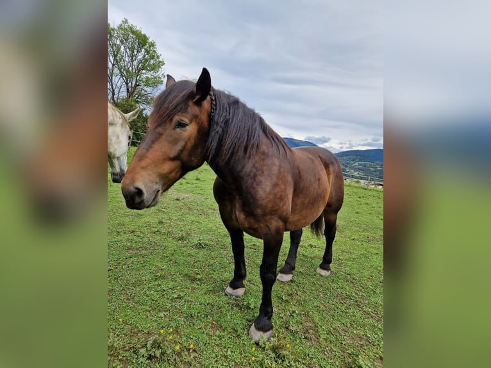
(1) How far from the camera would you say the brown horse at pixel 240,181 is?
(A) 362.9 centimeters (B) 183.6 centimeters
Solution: B
